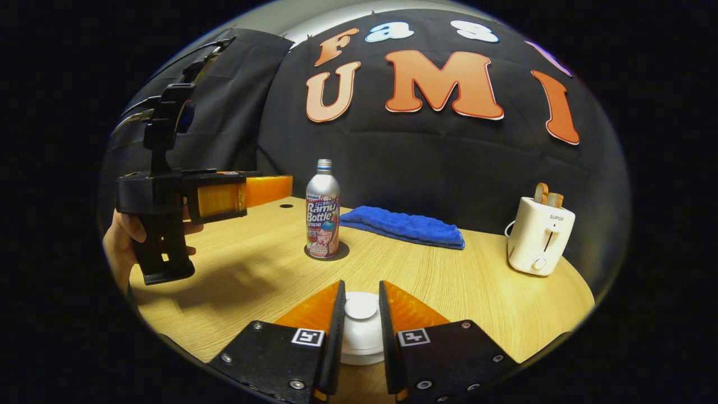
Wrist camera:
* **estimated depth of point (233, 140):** 70.9 cm
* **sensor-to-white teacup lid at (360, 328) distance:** 9.2 cm
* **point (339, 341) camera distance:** 7.1 cm
